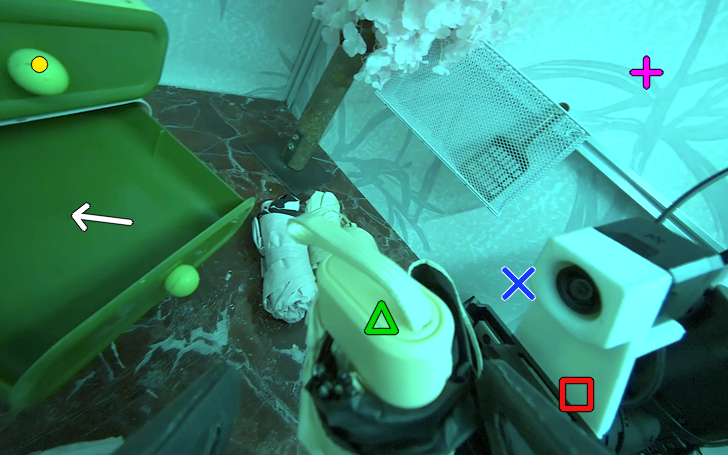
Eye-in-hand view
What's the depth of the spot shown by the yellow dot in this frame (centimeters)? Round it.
Close to 16 cm.
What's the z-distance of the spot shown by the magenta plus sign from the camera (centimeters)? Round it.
45 cm or so.
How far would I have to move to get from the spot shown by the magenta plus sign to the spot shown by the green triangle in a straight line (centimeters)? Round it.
Best guess: 65 cm.
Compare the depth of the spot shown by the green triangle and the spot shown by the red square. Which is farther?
Farther: the spot shown by the red square
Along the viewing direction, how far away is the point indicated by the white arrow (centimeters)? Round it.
Approximately 23 cm.
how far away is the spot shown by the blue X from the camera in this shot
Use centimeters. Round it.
Roughly 63 cm.
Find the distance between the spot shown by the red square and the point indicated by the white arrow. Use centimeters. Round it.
Around 37 cm, point to point.
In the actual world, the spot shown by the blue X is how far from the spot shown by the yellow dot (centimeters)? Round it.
Close to 75 cm.
